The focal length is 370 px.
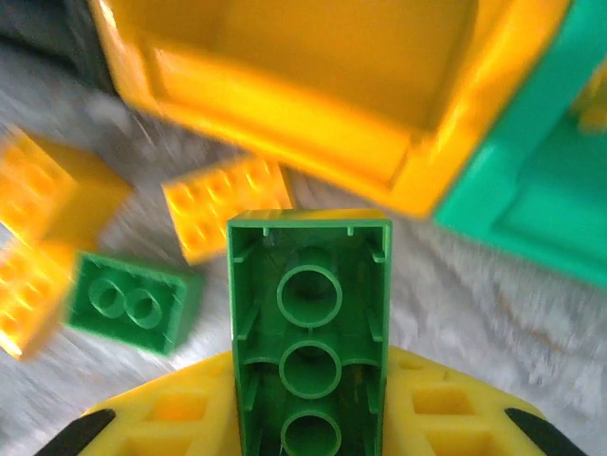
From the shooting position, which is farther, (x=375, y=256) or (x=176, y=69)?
(x=176, y=69)

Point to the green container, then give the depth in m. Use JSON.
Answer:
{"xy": [531, 180], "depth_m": 0.103}

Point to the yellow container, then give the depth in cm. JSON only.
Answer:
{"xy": [285, 95], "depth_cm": 11.6}

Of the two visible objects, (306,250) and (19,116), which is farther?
(19,116)

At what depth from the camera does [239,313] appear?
7.3 cm

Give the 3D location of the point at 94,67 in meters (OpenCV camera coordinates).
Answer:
(-0.075, -0.057, 0.131)

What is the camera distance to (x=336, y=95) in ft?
0.510

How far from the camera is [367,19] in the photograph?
15.4cm

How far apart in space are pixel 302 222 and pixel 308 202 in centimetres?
9.4

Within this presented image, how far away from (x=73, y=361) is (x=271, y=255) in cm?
15.1

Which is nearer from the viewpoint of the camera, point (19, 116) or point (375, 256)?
point (375, 256)

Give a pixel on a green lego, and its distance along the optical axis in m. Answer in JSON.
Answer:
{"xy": [309, 313], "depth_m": 0.074}

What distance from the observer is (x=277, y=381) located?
3.21 inches

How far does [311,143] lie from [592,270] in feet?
0.320

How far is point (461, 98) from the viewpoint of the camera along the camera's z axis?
0.092 m

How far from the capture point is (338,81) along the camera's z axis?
15.5 cm

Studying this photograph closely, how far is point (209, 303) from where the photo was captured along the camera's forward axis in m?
0.167

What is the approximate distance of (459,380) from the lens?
7.1 cm

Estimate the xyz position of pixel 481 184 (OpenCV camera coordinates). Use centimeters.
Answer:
(5.1, -1.2, 10.5)

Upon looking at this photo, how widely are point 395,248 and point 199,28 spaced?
121mm
